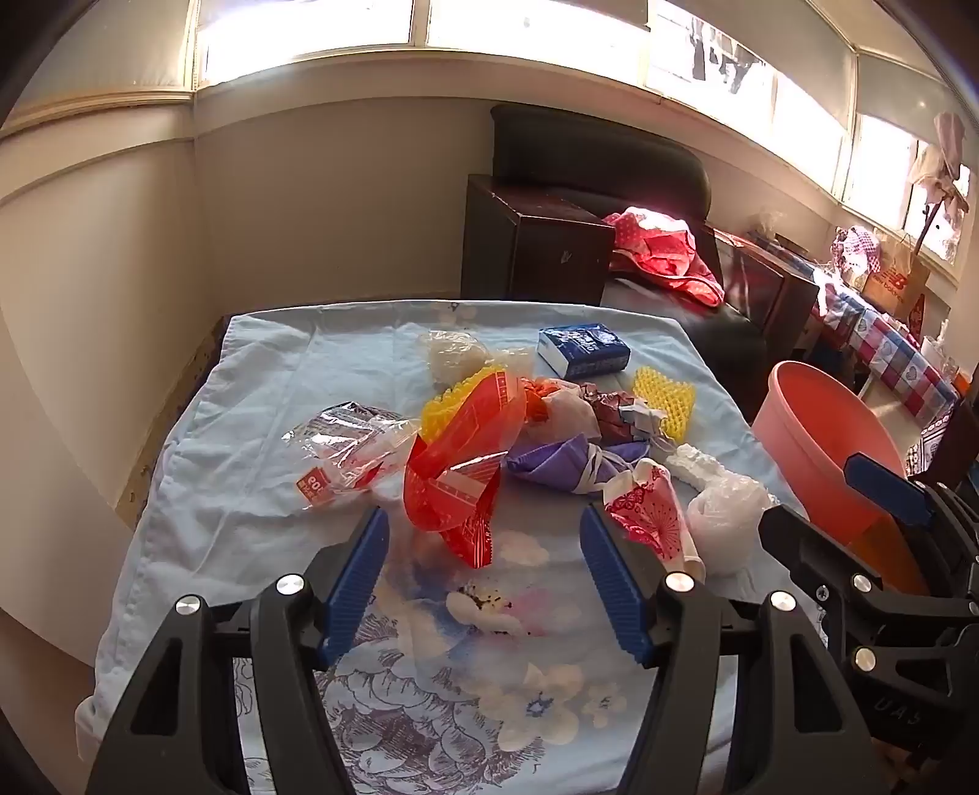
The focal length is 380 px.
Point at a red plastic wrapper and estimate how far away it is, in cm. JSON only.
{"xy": [453, 473], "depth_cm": 16.5}
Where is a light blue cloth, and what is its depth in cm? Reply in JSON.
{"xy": [494, 674], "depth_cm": 15.1}
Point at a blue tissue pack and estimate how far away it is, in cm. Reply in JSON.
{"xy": [586, 349], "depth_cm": 32.8}
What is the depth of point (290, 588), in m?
0.07
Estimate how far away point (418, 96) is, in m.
0.84
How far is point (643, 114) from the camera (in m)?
0.94
